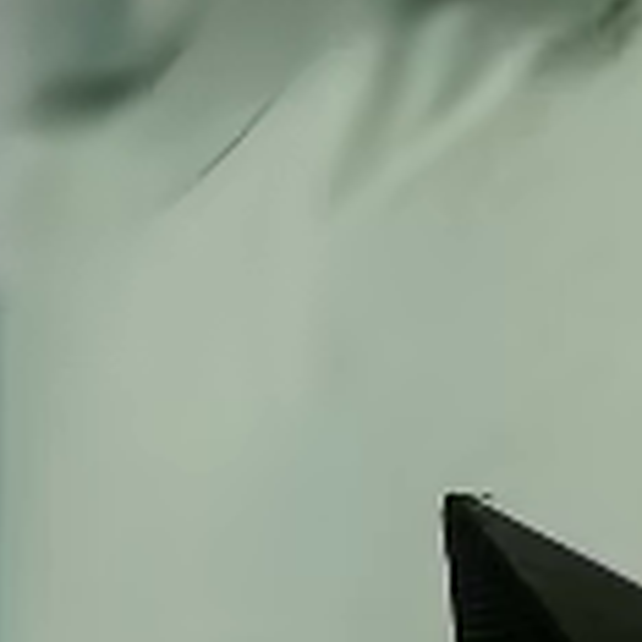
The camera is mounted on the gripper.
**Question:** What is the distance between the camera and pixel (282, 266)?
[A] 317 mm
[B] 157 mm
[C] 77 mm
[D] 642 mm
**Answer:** A

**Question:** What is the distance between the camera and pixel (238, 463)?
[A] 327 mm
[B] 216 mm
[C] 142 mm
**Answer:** A

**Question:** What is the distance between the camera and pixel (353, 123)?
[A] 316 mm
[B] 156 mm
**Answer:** A

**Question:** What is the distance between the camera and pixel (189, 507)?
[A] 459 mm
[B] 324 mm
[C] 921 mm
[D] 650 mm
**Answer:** B

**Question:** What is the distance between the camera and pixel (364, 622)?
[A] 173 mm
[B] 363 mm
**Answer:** B

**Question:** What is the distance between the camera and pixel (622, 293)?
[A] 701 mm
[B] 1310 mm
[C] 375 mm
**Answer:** C

